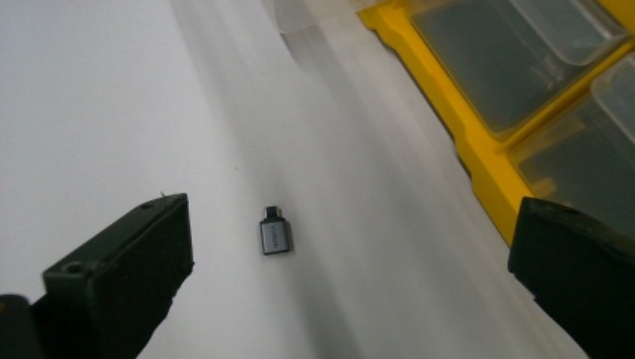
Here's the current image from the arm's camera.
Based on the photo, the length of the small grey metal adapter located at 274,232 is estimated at 3 cm.
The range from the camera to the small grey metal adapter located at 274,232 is 18 cm.
